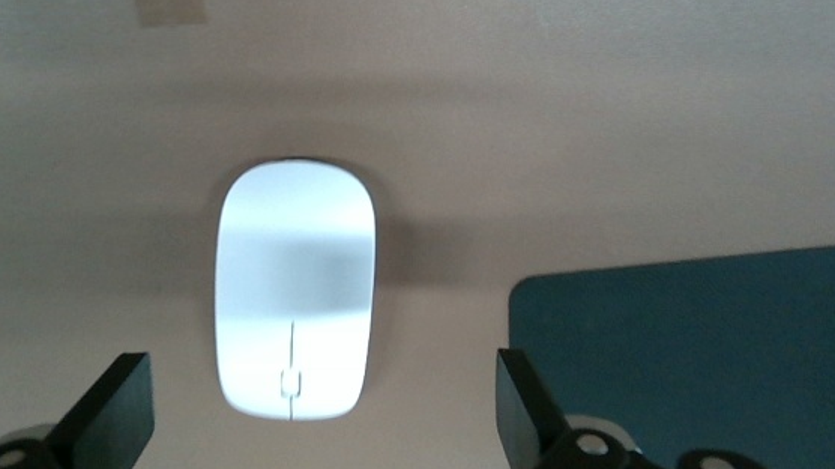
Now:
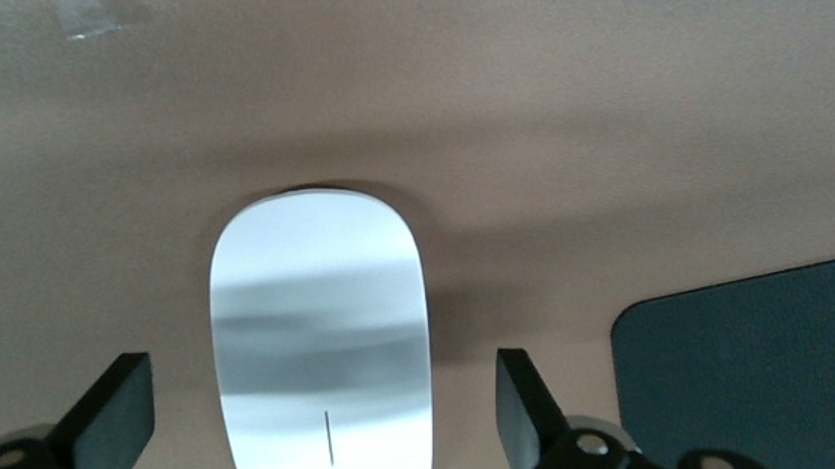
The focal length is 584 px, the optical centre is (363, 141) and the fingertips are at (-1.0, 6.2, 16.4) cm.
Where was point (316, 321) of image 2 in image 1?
[296, 258]
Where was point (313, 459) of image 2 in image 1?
[277, 359]
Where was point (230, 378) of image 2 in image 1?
[226, 297]
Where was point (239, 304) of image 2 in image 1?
[241, 242]
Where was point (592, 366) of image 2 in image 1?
[493, 319]
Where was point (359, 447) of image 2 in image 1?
[313, 353]
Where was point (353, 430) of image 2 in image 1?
[311, 340]
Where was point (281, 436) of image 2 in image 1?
[256, 335]
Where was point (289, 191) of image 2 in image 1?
[286, 159]
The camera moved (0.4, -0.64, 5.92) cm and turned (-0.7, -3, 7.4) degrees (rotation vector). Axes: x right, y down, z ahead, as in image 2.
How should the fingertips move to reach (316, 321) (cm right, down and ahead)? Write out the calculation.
Match in image 1: (296, 258)
Lens distortion: small
Without the rotation = (296, 258) rotated by (0.7, 3, -7.4) degrees = (342, 256)
Disparity in y = 256 − 321 = -65 px
Pixels from centre = 256 − 141 = 115 px
Depth = (focal length × move down − pixels from centre × move ahead) ÷ disparity = (584 × (-0.64) − 115 × 5.92) ÷ (-65) = (-373.76 − 680.8) ÷ (-65) = -1054.56 ÷ (-65) = 16.2 cm
Right of the camera = (x − centre x) × depth ÷ focal length = (316 − 363) × 16.2 ÷ 584 = -1.3 cm
Down from the camera = (y − centre y) × depth ÷ focal length = (321 − 141) × 16.2 ÷ 584 = 5.0 cm
From the fingertips = (right, down, depth) − fingertips = (-1.3, 5.0, 16.2) − (-1.0, 6.2, 16.4) = (-0.3, -1.2, -0.2) cm
Between the fingers? maybe
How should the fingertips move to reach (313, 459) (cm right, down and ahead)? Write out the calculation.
Match in image 1: (277, 359)
Lens distortion: small
Without the rotation = (277, 359) rotated by (0.7, 3, -7.4) degrees = (336, 357)
Disparity in y = 357 − 459 = -102 px
Pixels from centre = 357 − 141 = 216 px
Depth = (focal length × move down − pixels from centre × move ahead) ÷ disparity = (584 × (-0.64) − 216 × 5.92) ÷ (-102) = (-373.76 − 1278.72) ÷ (-102) = -1652.48 ÷ (-102) = 16.2 cm
Right of the camera = (x − centre x) × depth ÷ focal length = (313 − 363) × 16.2 ÷ 584 = -1.4 cm
Down from the camera = (y − centre y) × depth ÷ focal length = (459 − 141) × 16.2 ÷ 584 = 8.8 cm
From the fingertips = (right, down, depth) − fingertips = (-1.4, 8.8, 16.2) − (-1.0, 6.2, 16.4) = (-0.4, 2.6, -0.2) cm
Between the fingers? no
